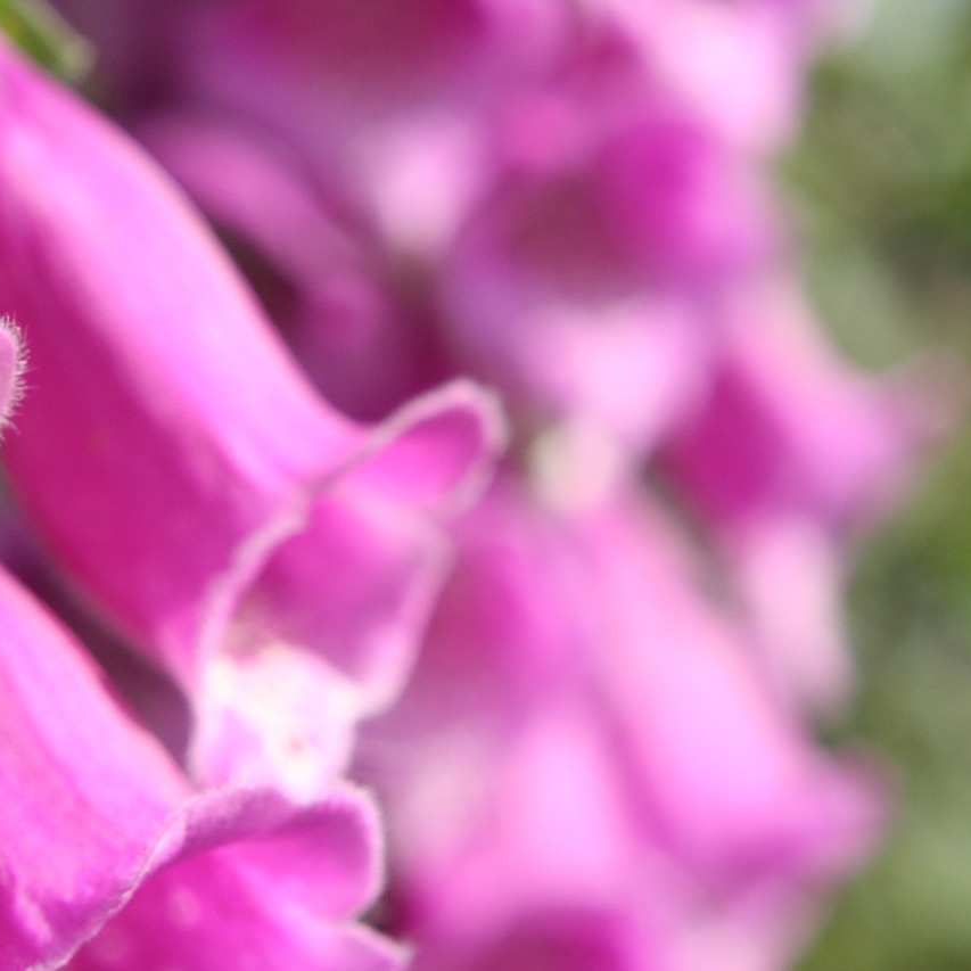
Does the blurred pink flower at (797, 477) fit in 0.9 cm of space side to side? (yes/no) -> no
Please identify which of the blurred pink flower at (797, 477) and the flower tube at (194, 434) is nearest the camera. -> flower tube
